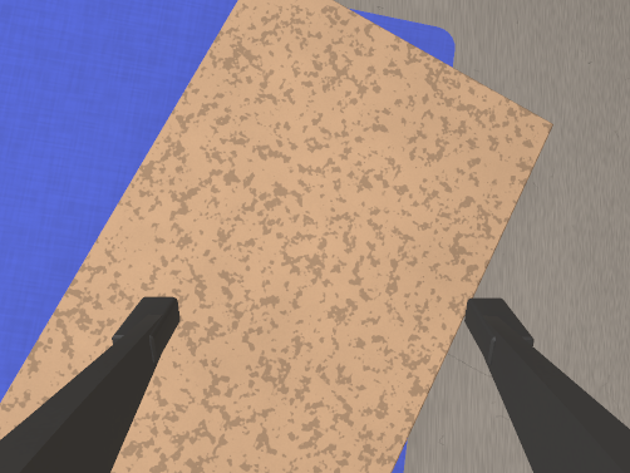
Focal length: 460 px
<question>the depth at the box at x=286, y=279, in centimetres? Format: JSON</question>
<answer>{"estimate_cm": 18.5}</answer>
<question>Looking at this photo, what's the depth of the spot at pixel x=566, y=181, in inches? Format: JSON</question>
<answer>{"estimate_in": 10.0}</answer>
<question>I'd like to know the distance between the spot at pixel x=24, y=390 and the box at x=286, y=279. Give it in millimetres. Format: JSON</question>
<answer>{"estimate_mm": 106}</answer>
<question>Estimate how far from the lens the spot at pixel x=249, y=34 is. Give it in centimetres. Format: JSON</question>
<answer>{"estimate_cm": 19.6}</answer>
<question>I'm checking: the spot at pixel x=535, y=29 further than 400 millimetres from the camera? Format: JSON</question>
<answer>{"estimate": false}</answer>
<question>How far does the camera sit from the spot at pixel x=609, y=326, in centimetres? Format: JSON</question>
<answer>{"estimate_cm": 24.7}</answer>
